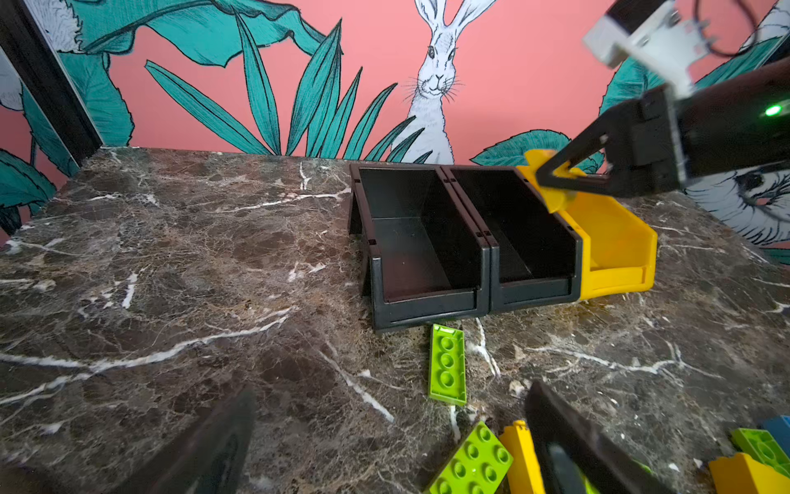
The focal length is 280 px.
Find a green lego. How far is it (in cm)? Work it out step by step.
Location: (448, 369)
Edges: (430, 364), (464, 365)
Size in pixels = sqrt((464 - 430)^2 + (365 - 364)^2) = 34 px
True size: about 3.3 cm
Depth = focal length * true size / size in pixels = 280 * 3.3 / 34 = 27.2 cm
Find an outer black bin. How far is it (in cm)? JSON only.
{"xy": [426, 259], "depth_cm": 35.5}
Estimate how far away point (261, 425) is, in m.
0.21
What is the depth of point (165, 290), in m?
0.27
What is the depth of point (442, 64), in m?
0.45
